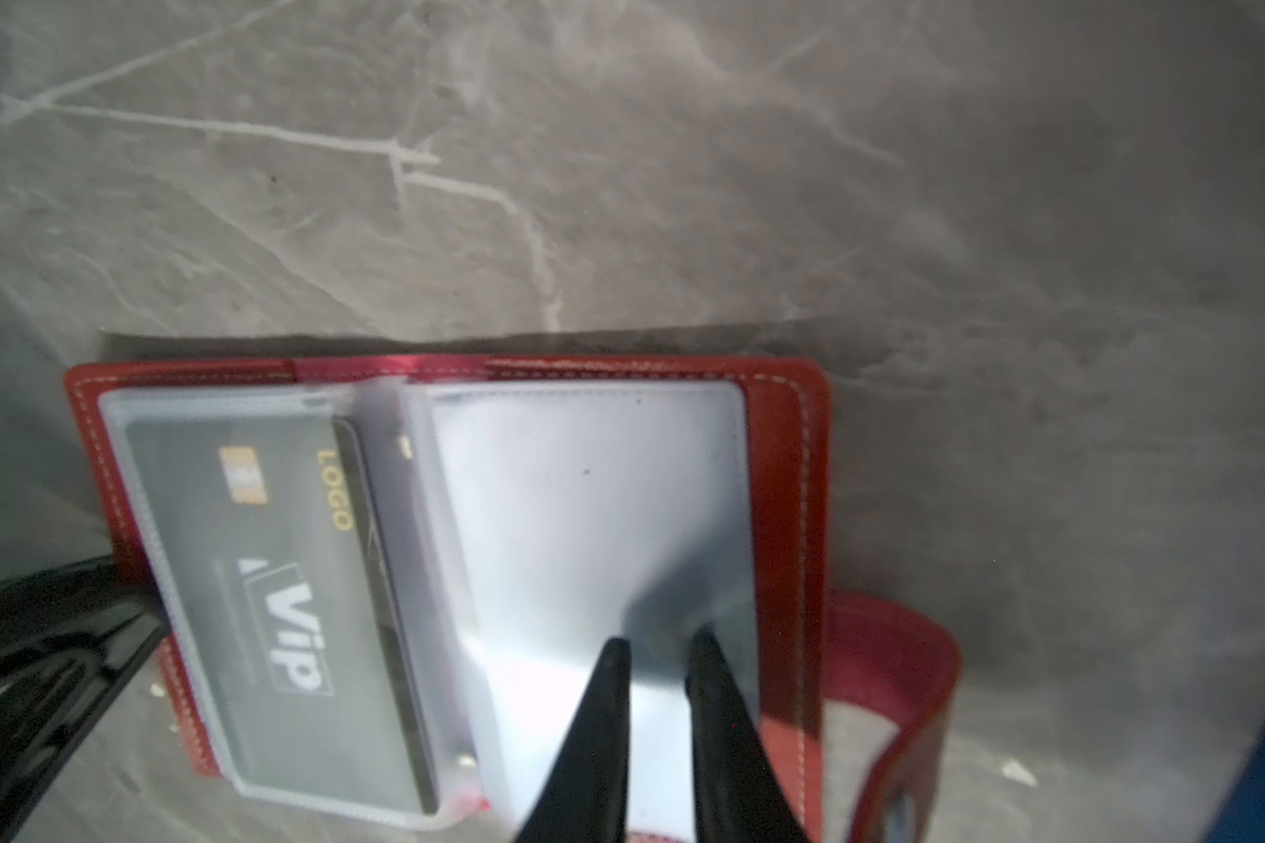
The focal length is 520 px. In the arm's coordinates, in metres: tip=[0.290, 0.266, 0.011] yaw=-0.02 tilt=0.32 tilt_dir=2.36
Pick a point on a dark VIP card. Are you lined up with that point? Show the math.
Dark VIP card: at (252, 485)
Where the gripper would land: (647, 667)
Offset right in the picture: about -0.075 m
Offset up in the picture: about 0.030 m
Picture right, in the arm's axes = (cos(yaw), sin(yaw)) = (cos(-0.02), sin(-0.02)) = (1.000, -0.020)
Picture up, in the arm's axes = (-sin(yaw), cos(yaw)) = (0.020, 1.000)
Move = offset right * picture right + offset up * picture up = -0.075 * (1.000, -0.020) + 0.030 * (0.020, 1.000) = (-0.074, 0.032) m
Target = tip + move = (0.290, 0.266) + (-0.074, 0.032) = (0.216, 0.298) m
Length of the move = sqrt((-0.074)^2 + 0.032^2) = 0.081 m
Lined up (within 0.02 m)? 0.081 >= 0.02, so no
